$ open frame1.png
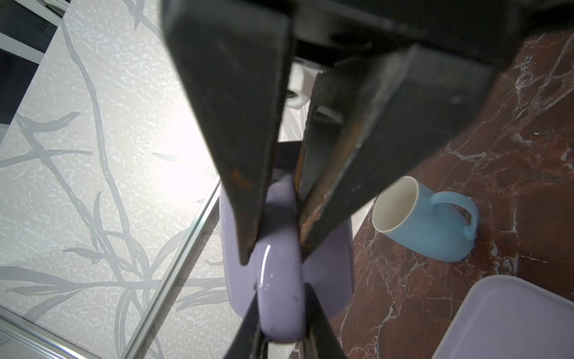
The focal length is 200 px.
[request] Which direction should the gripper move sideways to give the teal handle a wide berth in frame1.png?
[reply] Left.
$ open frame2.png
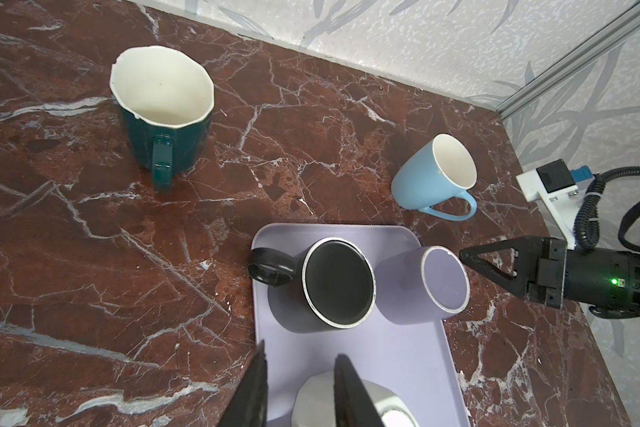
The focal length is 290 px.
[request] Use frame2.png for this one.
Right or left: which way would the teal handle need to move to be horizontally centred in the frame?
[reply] Right.
